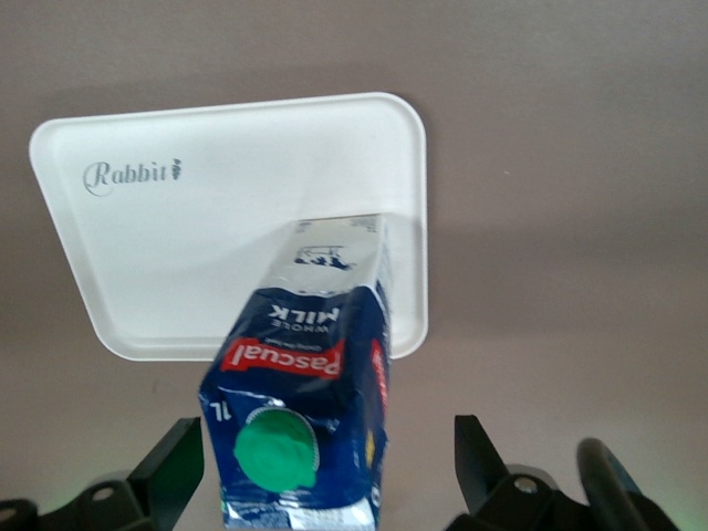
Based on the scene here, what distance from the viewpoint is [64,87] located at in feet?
1.053

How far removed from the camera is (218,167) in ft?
1.091

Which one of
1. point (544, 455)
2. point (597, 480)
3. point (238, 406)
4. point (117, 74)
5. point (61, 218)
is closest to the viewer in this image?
point (597, 480)

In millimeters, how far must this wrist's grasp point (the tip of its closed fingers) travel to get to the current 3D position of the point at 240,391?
39

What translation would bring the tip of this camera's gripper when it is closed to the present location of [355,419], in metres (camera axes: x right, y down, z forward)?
(0.010, 0.001, 0.006)

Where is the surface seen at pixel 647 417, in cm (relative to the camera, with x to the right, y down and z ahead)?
(27.2, 14.1, 39.6)

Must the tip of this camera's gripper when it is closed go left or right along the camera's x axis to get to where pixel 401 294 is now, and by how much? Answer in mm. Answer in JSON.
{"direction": "right", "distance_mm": 48}

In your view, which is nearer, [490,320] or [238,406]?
[238,406]

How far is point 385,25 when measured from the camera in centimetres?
28.5

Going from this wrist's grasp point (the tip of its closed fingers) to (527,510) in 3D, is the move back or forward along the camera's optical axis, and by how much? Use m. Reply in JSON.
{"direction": "back", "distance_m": 0.069}

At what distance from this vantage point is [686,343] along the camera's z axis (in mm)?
361

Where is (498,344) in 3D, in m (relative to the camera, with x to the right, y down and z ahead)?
(0.125, 0.069, 0.379)

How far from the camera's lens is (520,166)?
314 millimetres

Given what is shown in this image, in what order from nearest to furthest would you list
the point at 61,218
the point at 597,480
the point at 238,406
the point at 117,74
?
1. the point at 597,480
2. the point at 238,406
3. the point at 117,74
4. the point at 61,218

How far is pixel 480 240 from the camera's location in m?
0.341

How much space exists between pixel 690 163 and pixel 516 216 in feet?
0.405

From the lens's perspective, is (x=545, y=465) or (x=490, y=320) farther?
(x=545, y=465)

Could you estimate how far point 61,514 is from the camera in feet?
0.335

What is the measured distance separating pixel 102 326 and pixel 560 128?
1.396 ft

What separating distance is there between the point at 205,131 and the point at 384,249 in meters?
0.163

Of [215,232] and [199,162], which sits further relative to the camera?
[215,232]

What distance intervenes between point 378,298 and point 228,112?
185 mm

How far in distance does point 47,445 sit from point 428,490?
0.437 metres

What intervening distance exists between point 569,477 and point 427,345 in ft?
0.718

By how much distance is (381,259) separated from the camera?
27.2cm

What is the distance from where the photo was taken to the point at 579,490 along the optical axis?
1.456ft

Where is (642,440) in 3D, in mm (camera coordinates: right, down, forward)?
(275, 167, 408)
